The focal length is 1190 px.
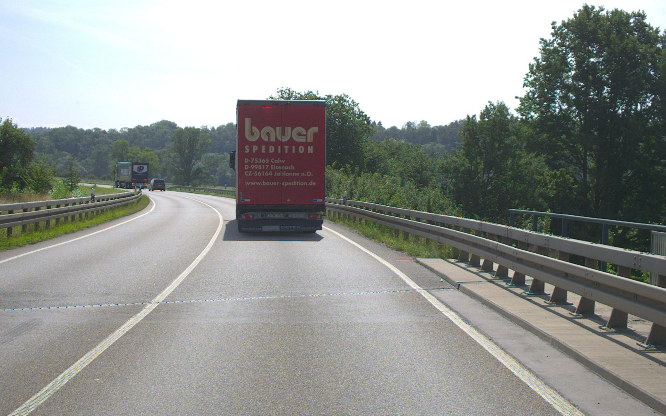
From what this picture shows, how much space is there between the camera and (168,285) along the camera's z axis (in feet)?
58.1

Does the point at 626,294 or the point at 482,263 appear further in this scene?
the point at 482,263

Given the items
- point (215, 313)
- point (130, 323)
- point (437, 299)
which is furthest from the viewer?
point (437, 299)

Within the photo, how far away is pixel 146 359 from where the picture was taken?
10.4 meters

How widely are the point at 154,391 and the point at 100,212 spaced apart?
126 feet

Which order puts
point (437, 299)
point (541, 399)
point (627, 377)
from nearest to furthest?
point (541, 399), point (627, 377), point (437, 299)

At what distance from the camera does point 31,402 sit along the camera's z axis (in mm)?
8336

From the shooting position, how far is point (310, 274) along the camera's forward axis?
64.8 feet

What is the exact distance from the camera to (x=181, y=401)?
8411mm

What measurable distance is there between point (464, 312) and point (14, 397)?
7027mm

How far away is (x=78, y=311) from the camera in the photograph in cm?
1432

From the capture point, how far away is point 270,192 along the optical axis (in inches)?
1316

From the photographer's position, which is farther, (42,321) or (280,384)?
(42,321)

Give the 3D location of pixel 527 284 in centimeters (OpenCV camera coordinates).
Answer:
(287, 117, 1739)

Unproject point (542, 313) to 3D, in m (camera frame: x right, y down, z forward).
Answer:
(2.44, 1.25, 13.69)

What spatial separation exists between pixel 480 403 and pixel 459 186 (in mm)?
69628

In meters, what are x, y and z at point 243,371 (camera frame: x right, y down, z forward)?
(-0.73, 1.38, 9.84)

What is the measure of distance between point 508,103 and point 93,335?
68.3 meters

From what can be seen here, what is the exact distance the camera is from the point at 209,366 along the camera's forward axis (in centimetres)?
1004

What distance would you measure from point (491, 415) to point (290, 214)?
25.9m

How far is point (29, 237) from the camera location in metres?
29.5

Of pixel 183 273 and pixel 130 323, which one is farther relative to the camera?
pixel 183 273

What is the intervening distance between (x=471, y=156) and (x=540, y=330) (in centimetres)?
6433
